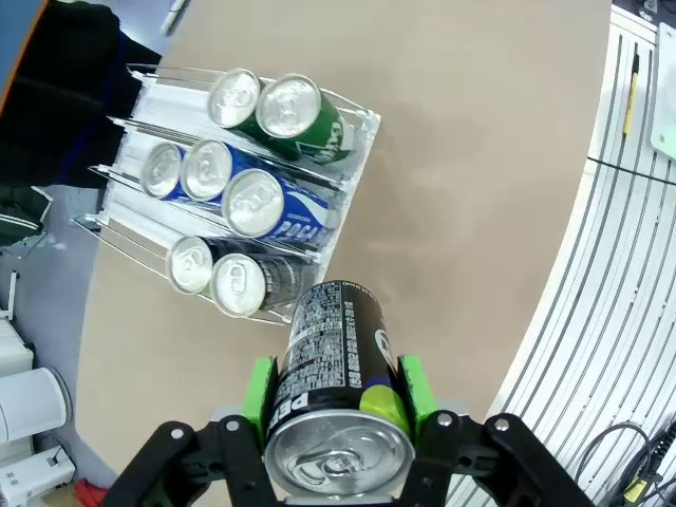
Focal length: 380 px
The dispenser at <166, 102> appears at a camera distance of forty-seven centimetres.
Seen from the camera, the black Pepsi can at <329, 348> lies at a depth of thirteen centimetres.
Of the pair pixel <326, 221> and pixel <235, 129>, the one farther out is pixel <326, 221>.
